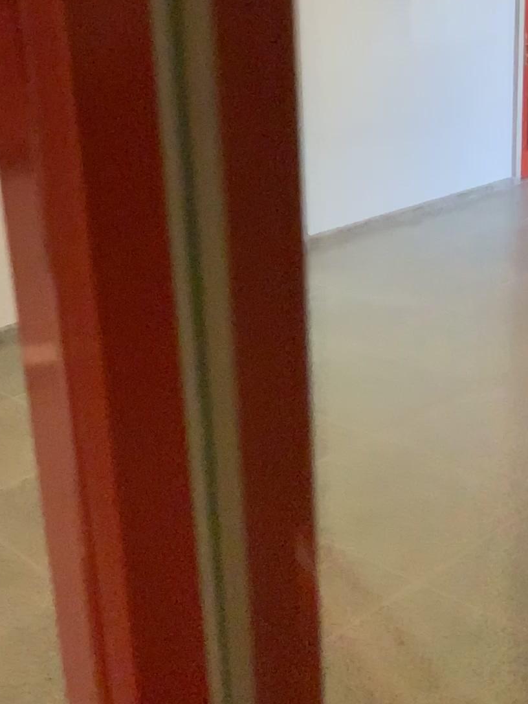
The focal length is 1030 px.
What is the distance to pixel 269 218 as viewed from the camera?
23cm

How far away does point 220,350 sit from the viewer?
26 centimetres

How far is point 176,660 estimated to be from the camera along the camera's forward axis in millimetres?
272

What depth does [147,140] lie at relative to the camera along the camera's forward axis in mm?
219

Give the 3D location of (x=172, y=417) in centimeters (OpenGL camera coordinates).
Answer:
(-2, -2, -25)

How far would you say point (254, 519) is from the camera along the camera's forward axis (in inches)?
10.6

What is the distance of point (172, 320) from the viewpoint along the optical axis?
0.25 meters

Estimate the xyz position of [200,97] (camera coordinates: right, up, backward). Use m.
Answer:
(-0.01, 0.06, -0.23)

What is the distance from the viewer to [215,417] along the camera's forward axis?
27cm

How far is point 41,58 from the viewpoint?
264 millimetres

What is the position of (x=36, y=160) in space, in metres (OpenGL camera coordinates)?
(-0.07, 0.06, -0.32)

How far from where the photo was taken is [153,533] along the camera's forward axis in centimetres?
26
